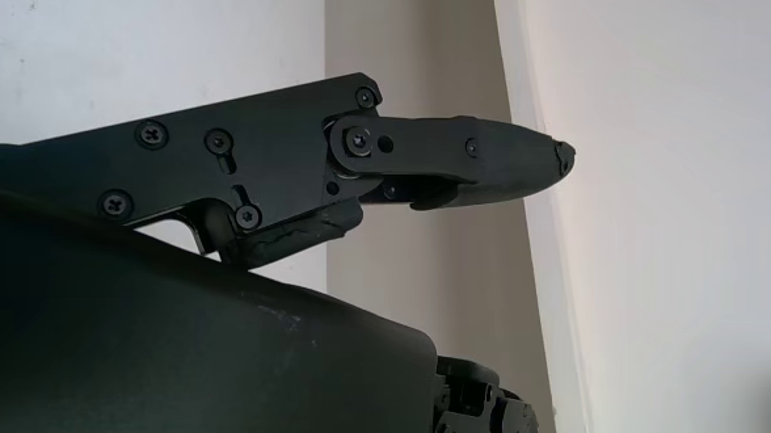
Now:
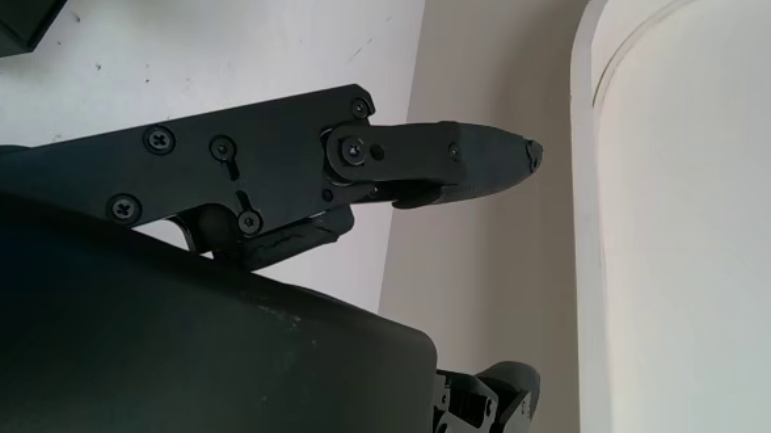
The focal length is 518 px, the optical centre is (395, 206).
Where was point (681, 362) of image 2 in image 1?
[617, 206]
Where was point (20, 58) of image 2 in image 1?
out of view
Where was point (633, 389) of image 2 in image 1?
[576, 238]
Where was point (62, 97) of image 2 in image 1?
out of view
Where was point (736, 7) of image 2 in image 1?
out of view
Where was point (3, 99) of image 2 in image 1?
out of view
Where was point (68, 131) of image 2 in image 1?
out of view
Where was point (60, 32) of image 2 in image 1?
out of view
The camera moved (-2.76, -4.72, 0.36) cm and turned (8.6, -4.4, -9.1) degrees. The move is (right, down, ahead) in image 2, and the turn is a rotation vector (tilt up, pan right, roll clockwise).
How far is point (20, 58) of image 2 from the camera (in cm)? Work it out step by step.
Same point in image 1: out of view, so can't triangulate
Depth: about 24.6 cm
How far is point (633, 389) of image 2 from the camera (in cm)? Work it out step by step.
Same point in image 1: (576, 238)
Lens distortion: small
Without the rotation = (576, 238) rotated by (-8.6, 4.4, 9.1) degrees = (613, 353)
Parallax in y = 353 - 389 = -36 px
Pixels from centre = 353 - 206 = 147 px
Depth = (focal length * move down - pixels from centre * move ahead) / parallax = (518 * (-4.72) - 147 * 0.36) / (-36) = (-2444.96 - 52.92) / (-36) = -2497.88 / (-36) = 69.4 cm
